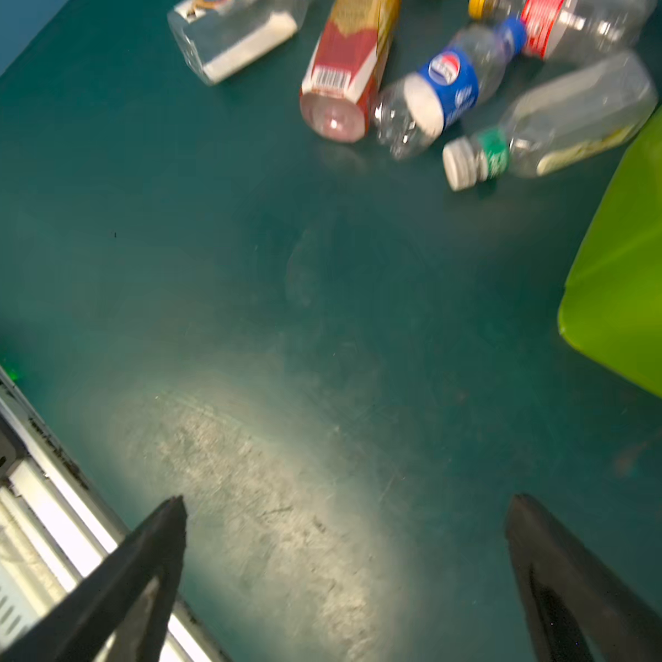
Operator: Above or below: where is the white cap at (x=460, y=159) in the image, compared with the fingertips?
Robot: above
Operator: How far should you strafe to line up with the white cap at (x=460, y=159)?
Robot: right 115 millimetres
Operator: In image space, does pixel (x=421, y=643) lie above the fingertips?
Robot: no
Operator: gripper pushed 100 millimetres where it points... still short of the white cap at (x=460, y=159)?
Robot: yes
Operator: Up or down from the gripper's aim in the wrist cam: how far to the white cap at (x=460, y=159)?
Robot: up 46 millimetres
